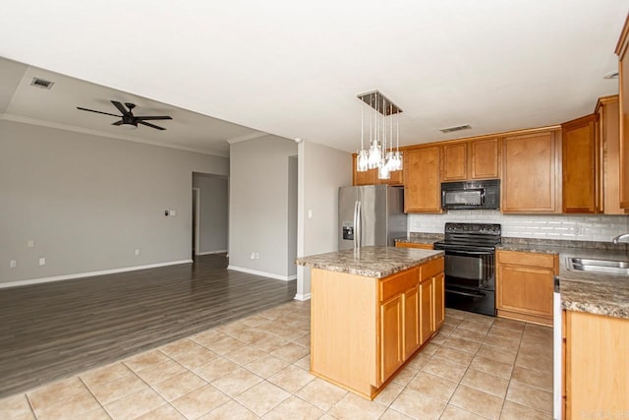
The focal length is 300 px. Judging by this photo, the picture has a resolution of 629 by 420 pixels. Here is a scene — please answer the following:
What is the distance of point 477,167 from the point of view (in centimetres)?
411

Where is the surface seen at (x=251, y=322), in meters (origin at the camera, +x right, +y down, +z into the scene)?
(-0.74, 1.31, 3.49)

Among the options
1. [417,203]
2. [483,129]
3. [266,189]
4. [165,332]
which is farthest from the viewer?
[266,189]

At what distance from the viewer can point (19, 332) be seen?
3119mm

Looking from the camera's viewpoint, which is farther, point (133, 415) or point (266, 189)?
point (266, 189)

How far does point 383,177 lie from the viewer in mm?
2625

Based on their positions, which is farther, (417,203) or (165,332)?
(417,203)

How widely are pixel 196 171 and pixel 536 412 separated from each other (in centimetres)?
739

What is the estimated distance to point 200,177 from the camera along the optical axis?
8602mm

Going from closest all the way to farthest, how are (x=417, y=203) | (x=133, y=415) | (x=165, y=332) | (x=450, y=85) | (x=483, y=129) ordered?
(x=133, y=415) < (x=450, y=85) < (x=165, y=332) < (x=483, y=129) < (x=417, y=203)

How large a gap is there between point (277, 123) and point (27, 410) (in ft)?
10.5

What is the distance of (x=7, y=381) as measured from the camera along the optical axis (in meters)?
2.24

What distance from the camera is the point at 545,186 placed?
3652 millimetres

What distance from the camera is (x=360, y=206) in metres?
4.65

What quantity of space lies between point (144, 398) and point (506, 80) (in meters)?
3.58

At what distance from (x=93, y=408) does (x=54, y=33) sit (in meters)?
2.33

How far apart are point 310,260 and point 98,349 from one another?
217 cm

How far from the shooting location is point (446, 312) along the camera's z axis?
151 inches

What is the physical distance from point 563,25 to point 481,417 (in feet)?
7.80

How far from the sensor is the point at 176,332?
3154 millimetres

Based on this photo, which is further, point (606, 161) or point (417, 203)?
point (417, 203)

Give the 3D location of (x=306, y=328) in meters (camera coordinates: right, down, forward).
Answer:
(-0.09, 1.32, 3.33)

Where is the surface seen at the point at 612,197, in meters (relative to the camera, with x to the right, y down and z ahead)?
(2.72, -0.12, 2.72)
